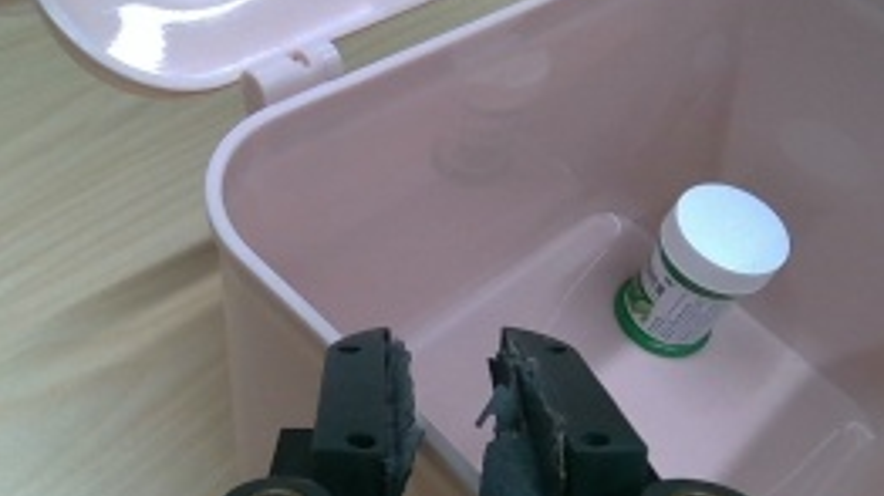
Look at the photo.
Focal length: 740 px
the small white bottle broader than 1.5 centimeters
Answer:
yes
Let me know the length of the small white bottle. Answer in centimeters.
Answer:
I'd put the small white bottle at 6.5 centimeters.
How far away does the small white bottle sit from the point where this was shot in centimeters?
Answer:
Depth: 24.0 centimeters.
